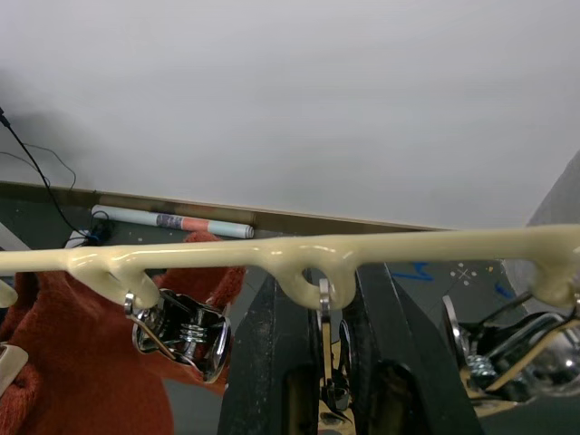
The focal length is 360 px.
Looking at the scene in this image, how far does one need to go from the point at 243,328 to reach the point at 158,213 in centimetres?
116.5

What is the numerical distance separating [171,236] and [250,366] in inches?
45.36

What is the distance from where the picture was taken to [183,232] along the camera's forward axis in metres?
1.15

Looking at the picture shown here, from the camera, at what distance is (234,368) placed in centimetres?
6.3

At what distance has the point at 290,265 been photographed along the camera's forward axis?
0.220ft

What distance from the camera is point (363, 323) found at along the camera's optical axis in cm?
6.8

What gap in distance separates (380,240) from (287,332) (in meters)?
0.02

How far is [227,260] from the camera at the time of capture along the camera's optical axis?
0.07 metres

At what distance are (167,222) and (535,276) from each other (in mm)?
1149

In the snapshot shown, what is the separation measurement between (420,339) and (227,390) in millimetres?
36

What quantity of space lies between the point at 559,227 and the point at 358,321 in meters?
0.04

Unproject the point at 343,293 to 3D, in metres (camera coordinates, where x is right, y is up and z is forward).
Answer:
(0.010, -0.014, 0.069)

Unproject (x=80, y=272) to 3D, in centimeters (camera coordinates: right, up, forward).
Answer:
(-4.2, -1.1, 7.1)

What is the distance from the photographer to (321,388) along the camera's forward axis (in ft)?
0.23

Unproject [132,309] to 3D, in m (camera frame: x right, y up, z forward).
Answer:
(-0.035, -0.020, 0.080)

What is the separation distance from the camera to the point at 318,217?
102.6cm

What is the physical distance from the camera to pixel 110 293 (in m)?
0.07

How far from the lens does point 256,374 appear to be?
0.06 metres
